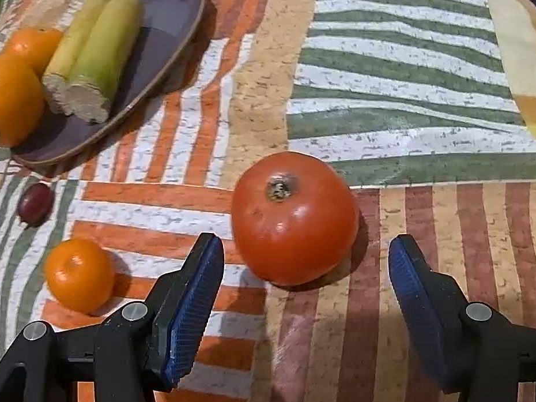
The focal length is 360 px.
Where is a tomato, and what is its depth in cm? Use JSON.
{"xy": [293, 210], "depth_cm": 11.5}
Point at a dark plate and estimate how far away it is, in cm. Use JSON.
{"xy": [174, 1], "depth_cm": 24.4}
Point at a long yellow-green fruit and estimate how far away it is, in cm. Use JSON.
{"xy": [94, 76], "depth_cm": 18.7}
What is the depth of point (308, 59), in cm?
18.9
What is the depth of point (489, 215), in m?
0.14
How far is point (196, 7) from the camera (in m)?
0.22
